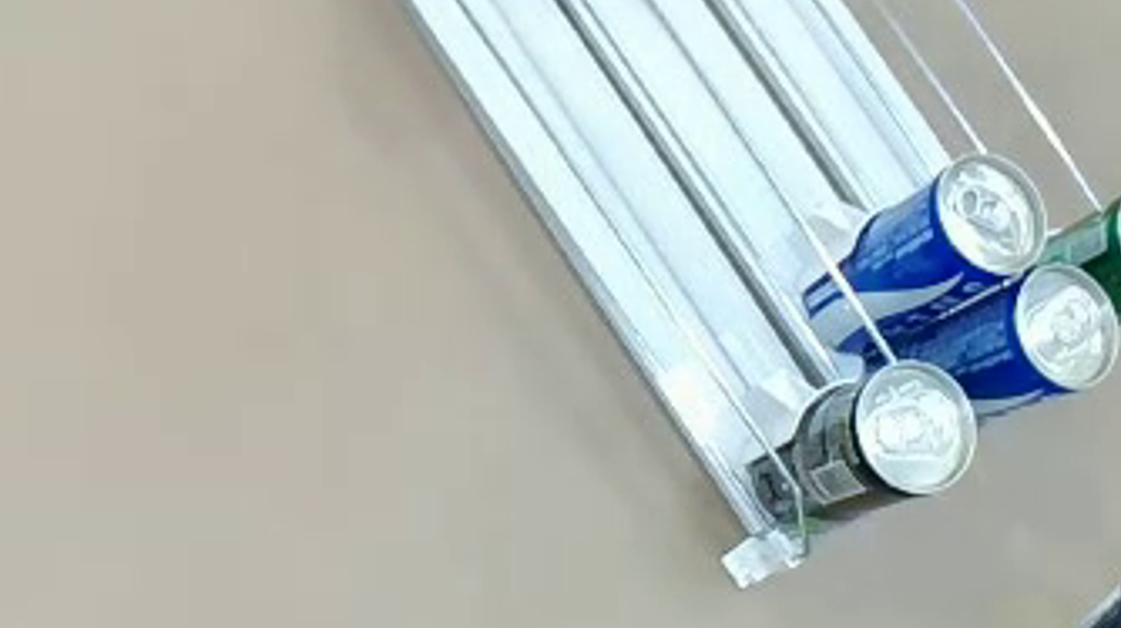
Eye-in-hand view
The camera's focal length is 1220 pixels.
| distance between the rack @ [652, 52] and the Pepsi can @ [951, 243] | 0.21 m |
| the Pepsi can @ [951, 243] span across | 0.05 m |
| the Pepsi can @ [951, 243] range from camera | 0.47 m |
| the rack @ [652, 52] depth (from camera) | 0.59 m |
